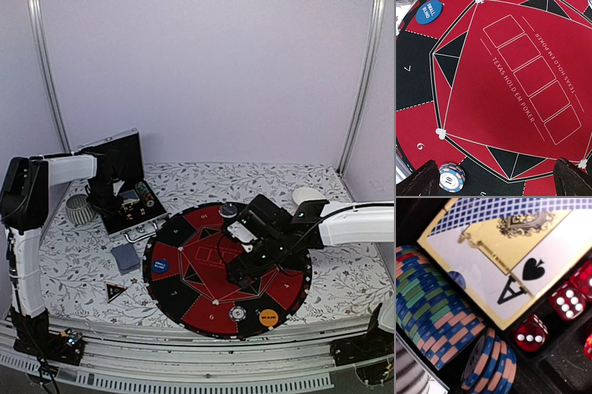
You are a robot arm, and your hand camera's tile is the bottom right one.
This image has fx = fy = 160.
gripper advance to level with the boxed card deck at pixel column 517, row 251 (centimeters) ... 1.0
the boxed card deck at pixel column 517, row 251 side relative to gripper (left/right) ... right
